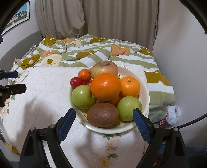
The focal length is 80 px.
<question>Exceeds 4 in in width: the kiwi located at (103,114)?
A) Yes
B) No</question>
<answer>B</answer>
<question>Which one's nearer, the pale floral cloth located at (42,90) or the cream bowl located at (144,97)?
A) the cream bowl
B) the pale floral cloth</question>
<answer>A</answer>
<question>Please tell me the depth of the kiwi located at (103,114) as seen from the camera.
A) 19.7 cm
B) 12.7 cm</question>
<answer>B</answer>
